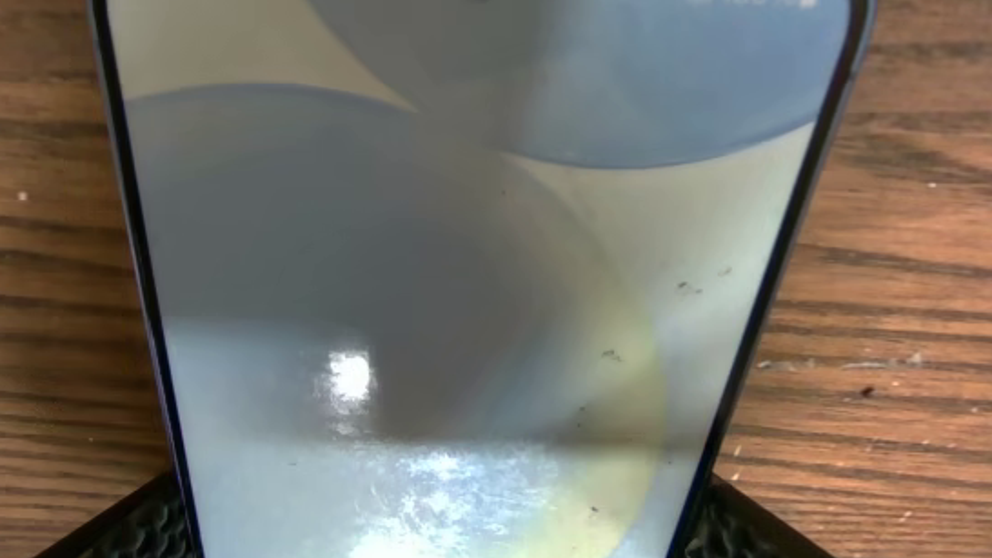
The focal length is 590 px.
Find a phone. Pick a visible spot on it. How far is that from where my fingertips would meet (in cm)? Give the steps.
Where the fingertips would meet: pixel (408, 505), depth ≈ 9.5 cm
Phone: pixel (471, 164), depth ≈ 6.3 cm
Forward = object depth - fingertip depth = 6.3 - 9.5 = -3.2 cm
Right of the fingertips ≈ 0.7 cm
Down from the fingertips ≈ -4.8 cm
Total distance = √(forward² + right² + down²) = √((-3.2)² + 0.7² + (-4.8)²) = 5.8 cm
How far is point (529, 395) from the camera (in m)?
0.075
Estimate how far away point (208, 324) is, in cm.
7.2
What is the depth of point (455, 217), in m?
0.065
